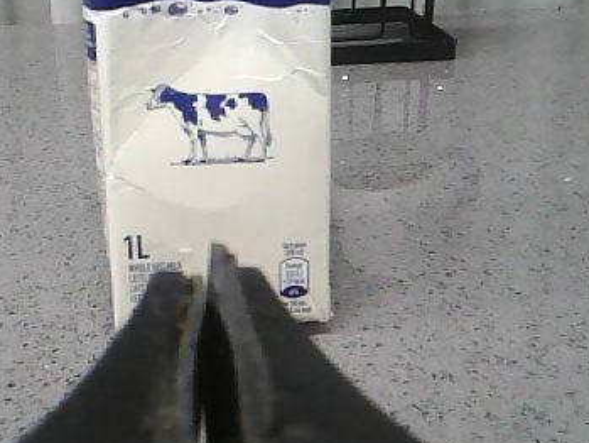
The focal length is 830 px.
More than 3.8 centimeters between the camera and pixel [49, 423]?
Yes.
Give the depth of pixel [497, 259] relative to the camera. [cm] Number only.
35.0
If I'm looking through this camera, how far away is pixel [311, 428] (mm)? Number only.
74
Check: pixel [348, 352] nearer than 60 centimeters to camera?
Yes.
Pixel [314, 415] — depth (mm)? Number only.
77
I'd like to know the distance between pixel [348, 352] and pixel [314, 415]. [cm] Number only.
21.4
